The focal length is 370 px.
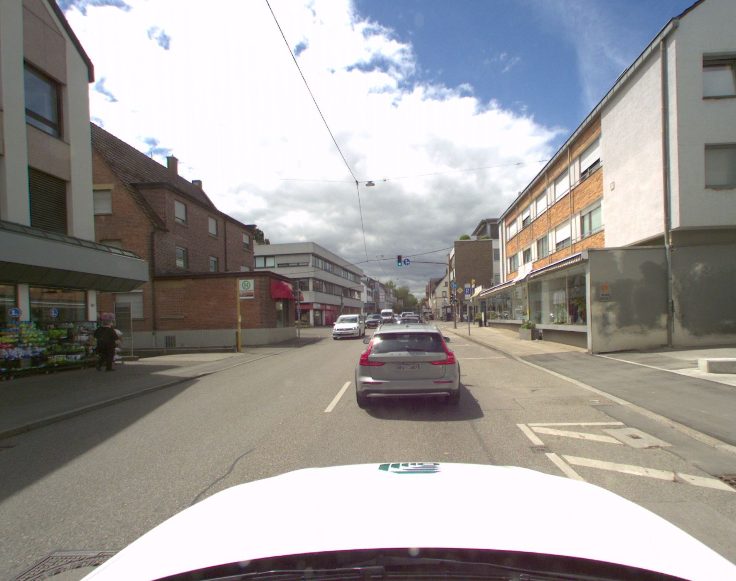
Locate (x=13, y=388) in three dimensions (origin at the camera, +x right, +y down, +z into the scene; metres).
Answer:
(-8.17, 2.30, 9.41)

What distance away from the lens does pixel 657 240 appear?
12.4m

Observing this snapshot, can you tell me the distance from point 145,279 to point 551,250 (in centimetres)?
2086

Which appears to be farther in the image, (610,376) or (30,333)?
(30,333)

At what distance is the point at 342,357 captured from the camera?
1459 centimetres

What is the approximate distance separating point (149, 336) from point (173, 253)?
214 inches

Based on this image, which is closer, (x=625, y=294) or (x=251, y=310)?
(x=625, y=294)

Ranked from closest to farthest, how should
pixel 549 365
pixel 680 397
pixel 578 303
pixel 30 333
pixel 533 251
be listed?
pixel 680 397 < pixel 549 365 < pixel 30 333 < pixel 578 303 < pixel 533 251

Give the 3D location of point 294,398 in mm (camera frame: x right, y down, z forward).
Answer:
(-1423, 2148, 7469)

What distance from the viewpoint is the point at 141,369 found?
12714mm

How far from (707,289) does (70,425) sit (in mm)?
16738

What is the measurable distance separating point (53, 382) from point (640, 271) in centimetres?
1717

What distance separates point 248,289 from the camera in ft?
61.2

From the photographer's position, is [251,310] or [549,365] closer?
[549,365]

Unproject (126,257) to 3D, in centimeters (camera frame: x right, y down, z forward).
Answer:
(-830, -105, 1409)

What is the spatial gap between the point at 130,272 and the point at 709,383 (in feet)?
54.9

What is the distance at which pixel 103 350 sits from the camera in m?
12.0

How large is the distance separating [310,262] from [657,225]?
1908 inches

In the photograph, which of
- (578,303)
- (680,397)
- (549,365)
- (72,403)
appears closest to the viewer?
(680,397)

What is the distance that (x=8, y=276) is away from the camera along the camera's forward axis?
1044 centimetres

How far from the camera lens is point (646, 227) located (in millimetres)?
12634

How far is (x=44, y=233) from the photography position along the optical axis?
11414 mm

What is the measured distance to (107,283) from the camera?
13317 millimetres
